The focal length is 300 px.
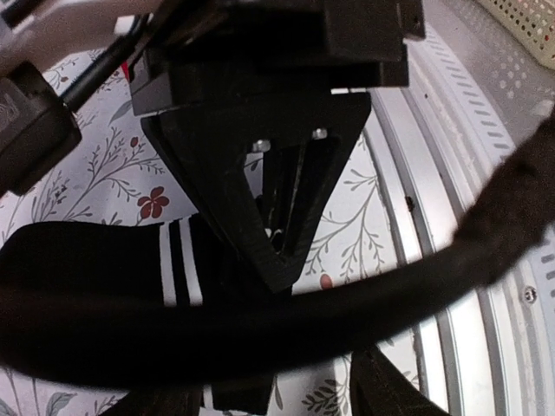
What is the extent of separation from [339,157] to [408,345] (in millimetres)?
90

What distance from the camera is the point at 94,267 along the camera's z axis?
0.124 metres

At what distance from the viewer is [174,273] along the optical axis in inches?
4.90

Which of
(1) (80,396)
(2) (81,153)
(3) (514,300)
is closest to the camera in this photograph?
(1) (80,396)

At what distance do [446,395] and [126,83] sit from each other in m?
0.280

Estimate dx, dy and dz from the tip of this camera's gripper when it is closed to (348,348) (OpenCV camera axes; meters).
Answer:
(0.031, 0.010, 0.019)

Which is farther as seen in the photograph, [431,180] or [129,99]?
[129,99]

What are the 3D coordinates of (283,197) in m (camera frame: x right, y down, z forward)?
(0.003, -0.003, 0.111)

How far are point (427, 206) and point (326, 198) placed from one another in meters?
0.079

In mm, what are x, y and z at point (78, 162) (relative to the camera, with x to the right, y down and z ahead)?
(-124, -26, 158)

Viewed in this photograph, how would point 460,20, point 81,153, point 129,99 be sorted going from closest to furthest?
point 81,153 → point 129,99 → point 460,20

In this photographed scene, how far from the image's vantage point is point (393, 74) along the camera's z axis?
0.073 metres

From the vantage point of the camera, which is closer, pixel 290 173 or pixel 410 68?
pixel 290 173

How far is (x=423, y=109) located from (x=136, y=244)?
200 millimetres

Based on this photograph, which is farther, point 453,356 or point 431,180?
point 431,180

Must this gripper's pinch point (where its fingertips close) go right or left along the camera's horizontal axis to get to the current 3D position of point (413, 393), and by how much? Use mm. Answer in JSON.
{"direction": "right", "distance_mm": 34}

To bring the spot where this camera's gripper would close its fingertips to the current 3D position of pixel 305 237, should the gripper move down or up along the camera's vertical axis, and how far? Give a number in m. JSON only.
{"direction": "up", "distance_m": 0.039}

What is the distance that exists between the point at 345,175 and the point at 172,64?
11.1cm

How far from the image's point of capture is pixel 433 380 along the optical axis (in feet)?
0.344

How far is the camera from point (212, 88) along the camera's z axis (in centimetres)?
6.1

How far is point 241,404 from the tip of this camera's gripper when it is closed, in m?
0.033

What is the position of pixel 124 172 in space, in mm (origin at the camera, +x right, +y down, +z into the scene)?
(-86, -18, 154)

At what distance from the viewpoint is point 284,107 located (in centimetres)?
7.4

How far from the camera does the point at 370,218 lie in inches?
5.65

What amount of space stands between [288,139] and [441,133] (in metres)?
0.147

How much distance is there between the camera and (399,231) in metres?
0.141

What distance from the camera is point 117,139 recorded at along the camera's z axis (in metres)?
0.166
